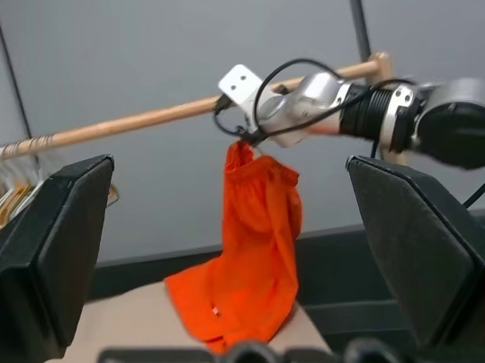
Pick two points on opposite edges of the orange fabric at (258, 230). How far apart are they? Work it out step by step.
Physical size ≈ 25.8 cm
Endpoints: (205, 342), (289, 169)
Size in pixels = √((289 - 205)² + (342 - 169)²) = 192 px
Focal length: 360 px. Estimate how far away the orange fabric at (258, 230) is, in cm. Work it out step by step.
Depth = focal length · physical size / size in pixels = 360 · 25.8 / 192 = 48.4 cm
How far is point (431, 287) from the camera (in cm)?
6.9
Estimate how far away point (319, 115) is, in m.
0.387
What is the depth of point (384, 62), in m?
0.550
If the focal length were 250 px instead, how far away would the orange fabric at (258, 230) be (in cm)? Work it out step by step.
Depth = focal length · physical size / size in pixels = 250 · 25.8 / 192 = 33.6 cm
